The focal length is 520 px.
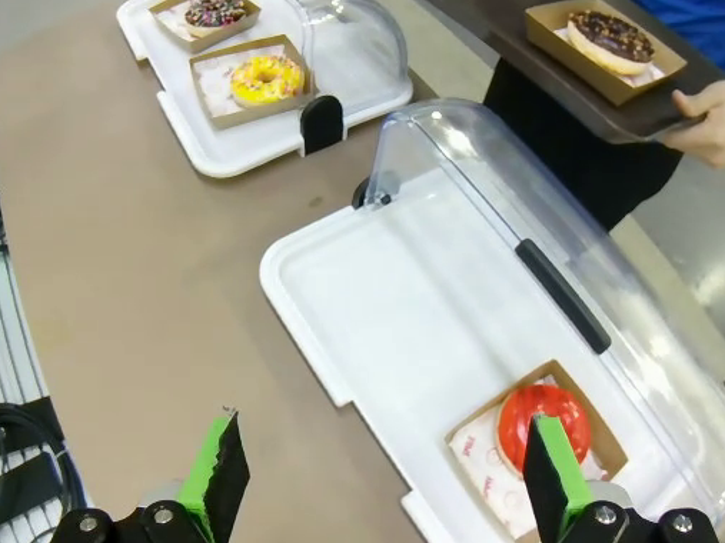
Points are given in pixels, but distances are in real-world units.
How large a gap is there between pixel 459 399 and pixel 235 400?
0.704 feet

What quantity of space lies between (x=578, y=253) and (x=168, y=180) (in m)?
0.463

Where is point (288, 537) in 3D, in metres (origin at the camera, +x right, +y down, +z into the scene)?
(-0.067, 0.236, 0.415)

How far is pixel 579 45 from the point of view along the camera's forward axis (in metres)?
0.413

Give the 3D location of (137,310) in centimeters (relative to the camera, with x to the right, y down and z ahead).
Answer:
(-23.4, 4.0, 50.6)

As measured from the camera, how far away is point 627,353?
313 mm

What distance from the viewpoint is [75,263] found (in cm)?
52.5

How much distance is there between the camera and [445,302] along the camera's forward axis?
1.743ft

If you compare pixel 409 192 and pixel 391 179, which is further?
pixel 409 192

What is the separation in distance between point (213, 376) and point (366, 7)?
418mm

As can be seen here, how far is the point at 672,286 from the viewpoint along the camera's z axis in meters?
1.649

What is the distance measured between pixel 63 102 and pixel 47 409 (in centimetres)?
43.2

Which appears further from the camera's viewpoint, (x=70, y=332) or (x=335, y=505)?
(x=70, y=332)

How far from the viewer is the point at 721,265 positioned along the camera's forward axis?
1.731 meters

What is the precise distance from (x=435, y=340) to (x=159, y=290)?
291 millimetres

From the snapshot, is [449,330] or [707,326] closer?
[449,330]

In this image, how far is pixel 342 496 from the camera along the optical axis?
0.437 meters

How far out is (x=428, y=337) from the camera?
510 mm

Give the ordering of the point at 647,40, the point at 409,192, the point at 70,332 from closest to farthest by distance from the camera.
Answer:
the point at 647,40 → the point at 70,332 → the point at 409,192

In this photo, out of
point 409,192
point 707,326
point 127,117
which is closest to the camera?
point 409,192

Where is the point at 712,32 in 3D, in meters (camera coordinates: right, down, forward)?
(0.423, -0.295, 0.480)

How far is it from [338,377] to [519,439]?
0.573ft

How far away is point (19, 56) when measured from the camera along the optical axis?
2.277 feet
